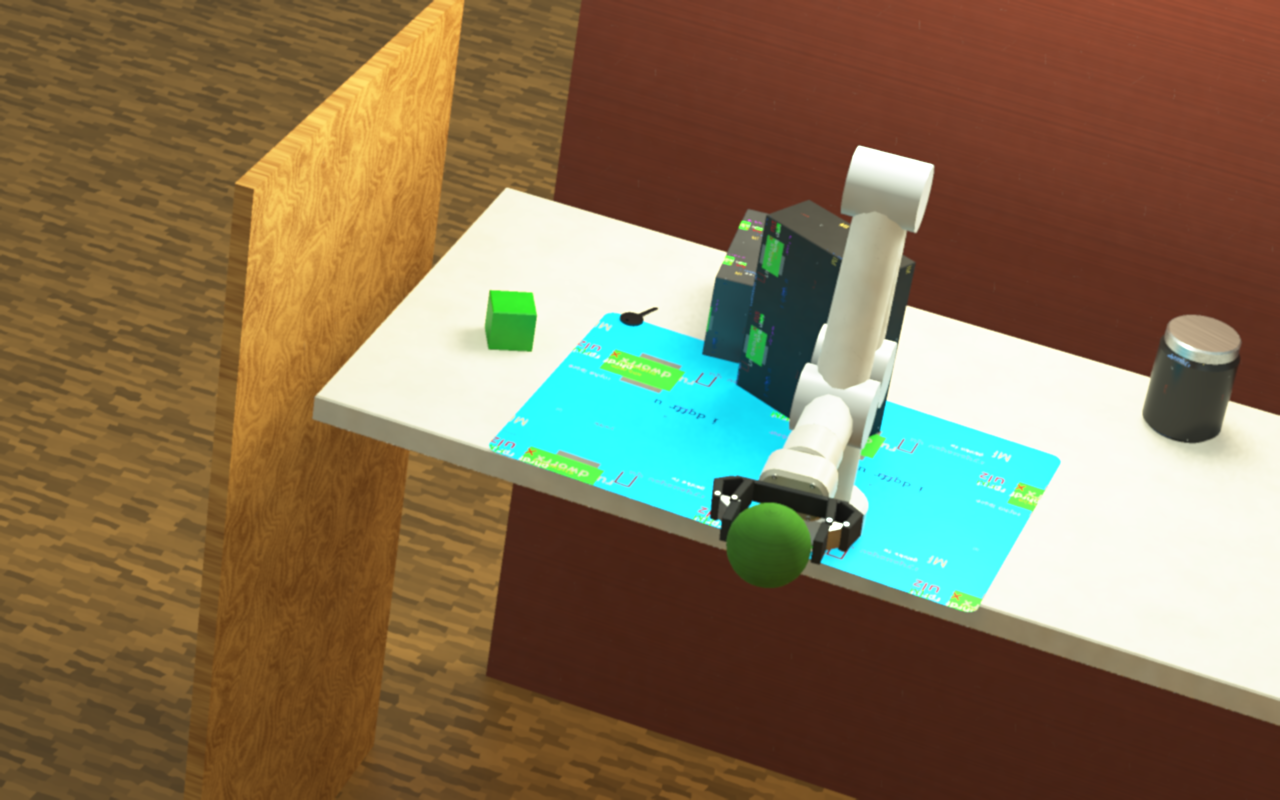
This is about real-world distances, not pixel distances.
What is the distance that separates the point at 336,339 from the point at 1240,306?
996 millimetres

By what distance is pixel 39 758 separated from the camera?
392.4 centimetres

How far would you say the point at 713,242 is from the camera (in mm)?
3777

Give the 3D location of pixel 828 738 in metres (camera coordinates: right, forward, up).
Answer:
(0.235, 4.050, -0.422)

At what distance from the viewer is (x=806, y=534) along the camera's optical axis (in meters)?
2.733

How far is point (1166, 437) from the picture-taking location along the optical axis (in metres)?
3.319

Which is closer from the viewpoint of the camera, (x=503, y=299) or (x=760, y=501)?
(x=760, y=501)

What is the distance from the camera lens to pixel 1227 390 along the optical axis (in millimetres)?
3294

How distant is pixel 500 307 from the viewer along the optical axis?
10.722 feet

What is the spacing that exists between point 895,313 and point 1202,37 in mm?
547

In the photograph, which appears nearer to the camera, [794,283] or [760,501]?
[760,501]

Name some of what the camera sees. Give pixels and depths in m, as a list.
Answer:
- cube [510,320]: 3.267 m
- jar [1192,379]: 3.273 m

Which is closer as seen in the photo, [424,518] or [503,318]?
[503,318]

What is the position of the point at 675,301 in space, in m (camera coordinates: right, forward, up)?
(0.037, 3.419, 0.104)

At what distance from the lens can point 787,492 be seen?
9.188ft

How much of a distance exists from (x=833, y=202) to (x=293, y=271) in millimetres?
736

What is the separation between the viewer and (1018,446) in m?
3.266

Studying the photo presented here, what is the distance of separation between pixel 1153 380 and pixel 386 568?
101.4cm
